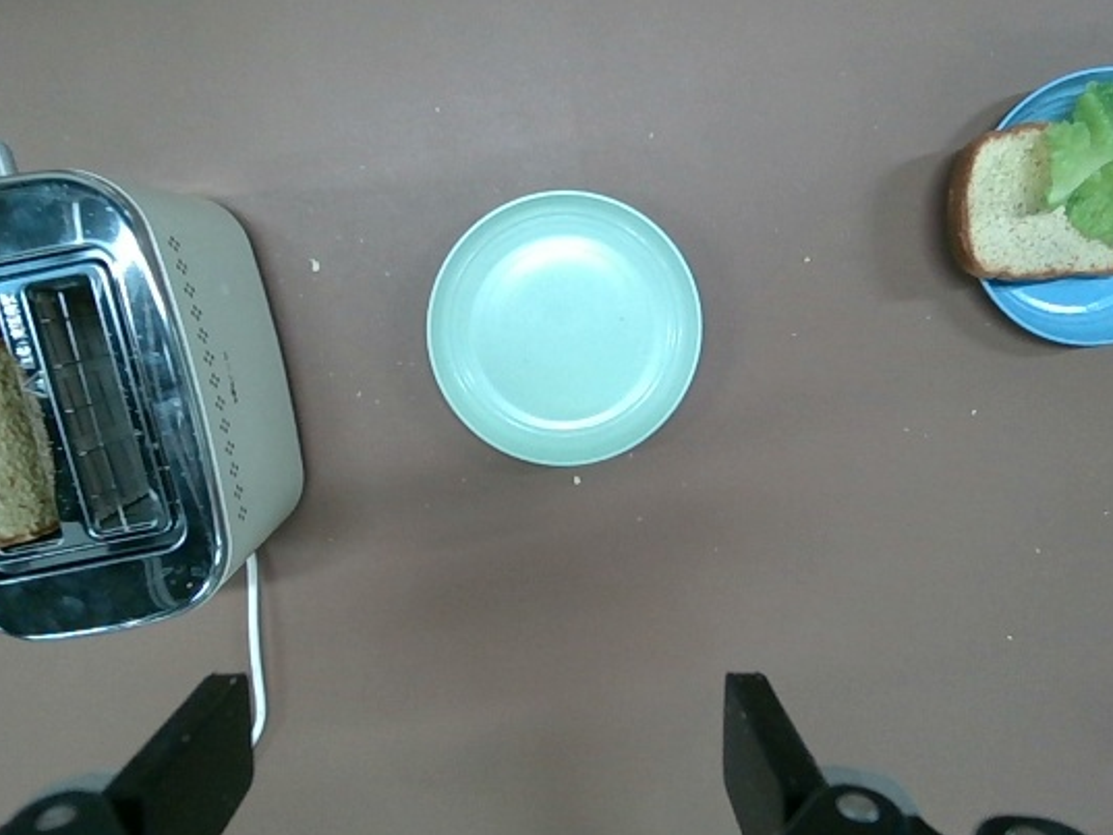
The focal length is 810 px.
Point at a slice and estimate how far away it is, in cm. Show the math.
Position in the image: (1006, 237)
Edge pixels: (1030, 125), (1040, 278)
Span in pixels = √((1040 - 1030)² + (278 - 125)²) = 153 px
Physical span ≈ 10.7 cm
Depth = focal length · physical span / span in pixels = 810 · 10.7 / 153 = 56.6 cm
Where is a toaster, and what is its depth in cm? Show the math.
Position in the image: (123, 295)
Edge pixels: (25, 175), (162, 618)
Span in pixels = √((162 - 25)² + (618 - 175)²) = 464 px
Physical span ≈ 24.4 cm
Depth = focal length · physical span / span in pixels = 810 · 24.4 / 464 = 42.6 cm
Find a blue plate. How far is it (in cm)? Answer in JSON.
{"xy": [1080, 309], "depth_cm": 60.3}
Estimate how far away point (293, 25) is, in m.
0.568
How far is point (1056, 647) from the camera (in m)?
0.652
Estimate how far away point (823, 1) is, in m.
0.576
